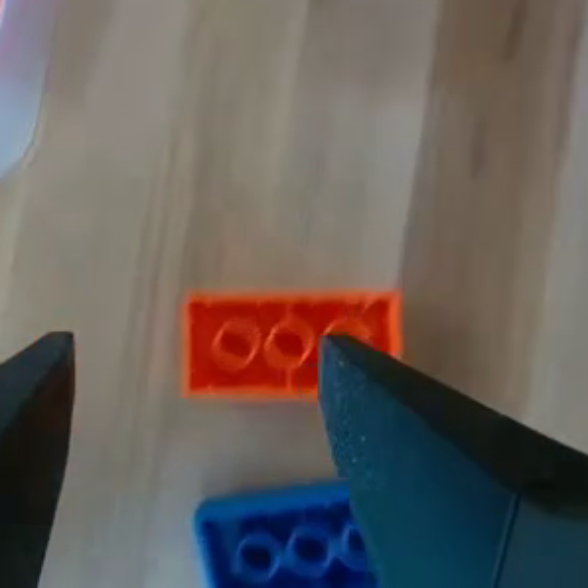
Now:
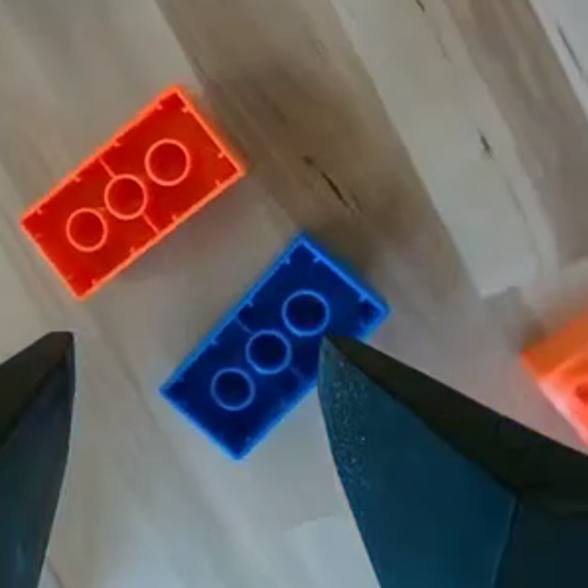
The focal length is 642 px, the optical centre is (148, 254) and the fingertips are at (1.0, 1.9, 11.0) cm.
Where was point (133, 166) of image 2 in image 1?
[308, 328]
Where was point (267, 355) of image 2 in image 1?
[304, 553]
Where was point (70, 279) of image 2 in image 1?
[191, 371]
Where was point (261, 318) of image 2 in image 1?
[322, 520]
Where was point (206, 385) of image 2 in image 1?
[235, 539]
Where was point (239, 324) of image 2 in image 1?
[302, 515]
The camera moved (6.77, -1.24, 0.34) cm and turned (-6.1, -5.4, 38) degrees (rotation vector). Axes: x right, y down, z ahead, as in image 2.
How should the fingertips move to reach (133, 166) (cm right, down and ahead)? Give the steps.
In image 1: (308, 328)
Lens distortion: small
Corrected for the turn = (308, 328) rotated by (6.1, 5.4, -38) degrees = (360, 128)
Shift in x = 360 - 133 = 227 px
Pixels from centre = 360 - 148 = 212 px
Depth = (focal length · move right - pixels from centre · move ahead) / shift = (642 · 6.77 - 212 · 0.34) / 227 = (4346.34 - 72.08) / 227 = 4274.26 / 227 = 18.8 cm
Right of the camera = (x - centre x) · depth / focal length = (133 - 148) · 18.8 / 642 = -0.4 cm
Down from the camera = (y - centre y) · depth / focal length = (166 - 254) · 18.8 / 642 = -2.6 cm
Offset = (right, down, depth) - fingertips = (-0.4, -2.6, 18.8) - (1.0, 1.9, 11.0) = (-1.4, -4.5, 7.8) cm
Between the fingers? no
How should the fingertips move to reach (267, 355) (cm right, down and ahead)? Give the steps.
In image 1: (304, 553)
Lens distortion: small
Corrected for the turn = (304, 553) rotated by (6.1, 5.4, -38) degrees = (492, 311)
Shift in x = 492 - 267 = 225 px
Pixels from centre = 492 - 148 = 344 px
Depth = (focal length · move right - pixels from centre · move ahead) / shift = (642 · 6.77 - 344 · 0.34) / 225 = (4346.34 - 116.96) / 225 = 4229.38 / 225 = 18.8 cm
Right of the camera = (x - centre x) · depth / focal length = (267 - 148) · 18.8 / 642 = 3.5 cm
Down from the camera = (y - centre y) · depth / focal length = (355 - 254) · 18.8 / 642 = 3.0 cm
Offset = (right, down, depth) - fingertips = (3.5, 3.0, 18.8) - (1.0, 1.9, 11.0) = (2.5, 1.1, 7.8) cm
Between the fingers? no
